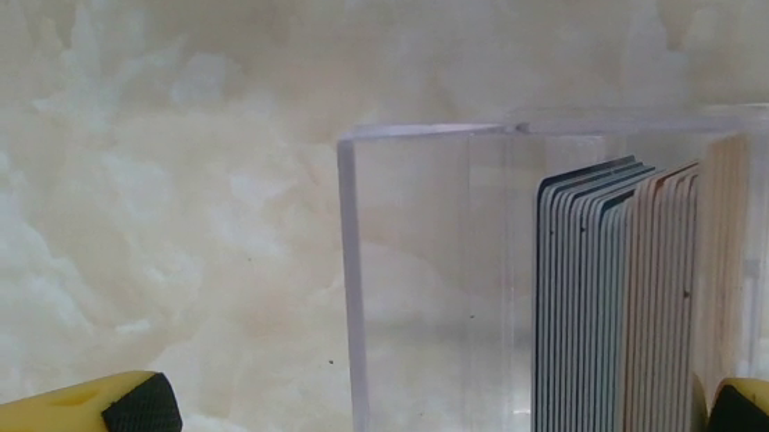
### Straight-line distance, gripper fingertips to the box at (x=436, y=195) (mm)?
68

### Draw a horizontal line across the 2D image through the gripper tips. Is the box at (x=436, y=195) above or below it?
above

